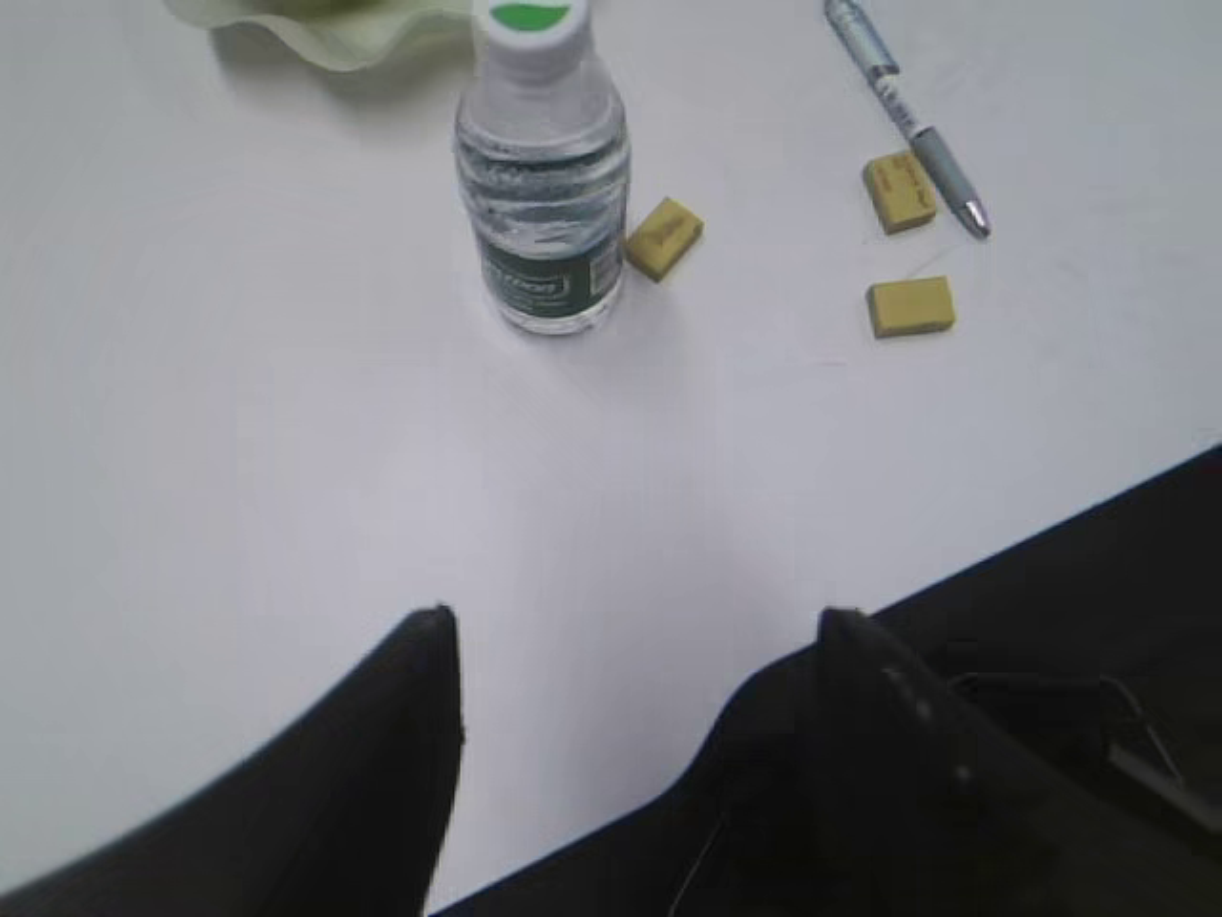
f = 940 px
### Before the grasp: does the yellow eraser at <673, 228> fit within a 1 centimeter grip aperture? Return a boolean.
false

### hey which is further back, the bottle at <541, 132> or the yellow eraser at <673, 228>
the yellow eraser

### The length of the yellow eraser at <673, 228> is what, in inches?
1.3 inches

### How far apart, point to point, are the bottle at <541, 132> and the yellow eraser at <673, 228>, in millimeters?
136 millimeters

